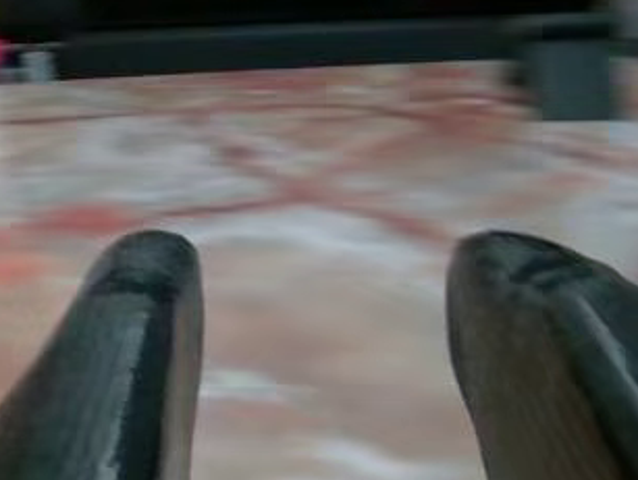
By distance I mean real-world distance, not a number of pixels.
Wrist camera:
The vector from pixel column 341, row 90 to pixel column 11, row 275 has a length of 0.471 metres.
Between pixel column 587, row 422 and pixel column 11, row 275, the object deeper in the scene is pixel column 11, row 275.
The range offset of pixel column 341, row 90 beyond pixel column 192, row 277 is 0.722 metres.
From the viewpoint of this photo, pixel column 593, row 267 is 0.084 metres away.
